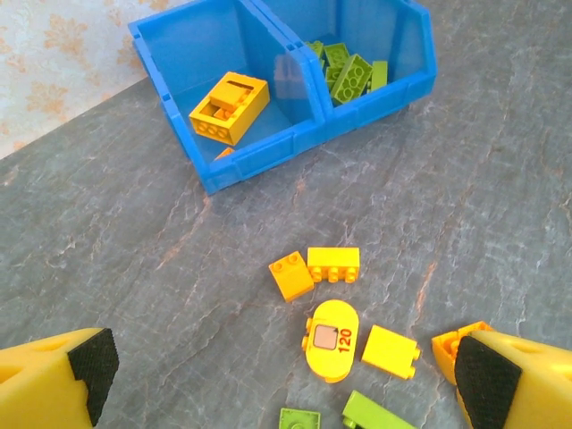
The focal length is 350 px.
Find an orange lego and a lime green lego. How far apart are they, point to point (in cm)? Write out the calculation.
Orange lego: pixel (290, 273), depth: about 32.8 cm
Lime green lego: pixel (352, 80), depth: about 45.4 cm
Difference across the image: about 24.3 cm
Depth difference = 45.4 - 32.8 = 12.6 cm
Distance = sqrt(difference across the image^2 + depth difference^2) = sqrt(24.3^2 + 12.6^2) = 27.4 cm
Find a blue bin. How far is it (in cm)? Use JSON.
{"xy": [188, 45], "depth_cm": 48.6}
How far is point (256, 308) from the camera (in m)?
0.342
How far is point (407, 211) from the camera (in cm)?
38.1
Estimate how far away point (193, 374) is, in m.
0.316
